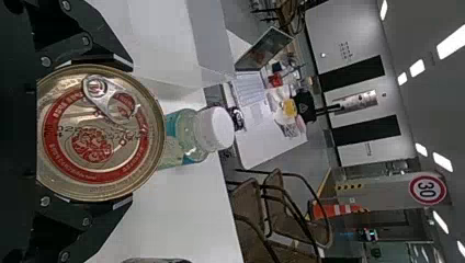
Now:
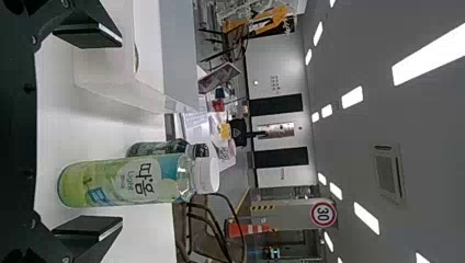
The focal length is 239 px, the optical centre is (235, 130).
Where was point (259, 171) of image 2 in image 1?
[340, 149]
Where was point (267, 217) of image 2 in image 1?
[356, 197]
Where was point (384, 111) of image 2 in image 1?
out of view
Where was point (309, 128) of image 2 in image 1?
[396, 93]
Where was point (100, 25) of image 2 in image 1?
moved
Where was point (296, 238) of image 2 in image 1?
[396, 219]
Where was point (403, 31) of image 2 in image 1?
out of view
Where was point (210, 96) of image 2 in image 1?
[265, 72]
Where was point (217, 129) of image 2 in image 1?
[279, 106]
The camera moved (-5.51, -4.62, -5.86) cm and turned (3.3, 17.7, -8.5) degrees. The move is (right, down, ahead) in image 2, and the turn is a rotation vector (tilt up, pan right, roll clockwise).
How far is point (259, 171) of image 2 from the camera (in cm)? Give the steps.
Same point in image 1: (340, 149)
Lens distortion: small
Without the rotation = (340, 149) rotated by (-3.3, -17.7, 8.5) degrees = (256, 170)
Parallax in x = 256 - 259 = -3 px, too small to triangulate
Depth ~ 732.8 cm
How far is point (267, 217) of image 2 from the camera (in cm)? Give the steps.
Same point in image 1: (356, 197)
Lens distortion: small
Without the rotation = (356, 197) rotated by (-3.3, -17.7, 8.5) degrees = (264, 216)
Parallax in x = 264 - 267 = -3 px, too small to triangulate
Depth ~ 550.5 cm
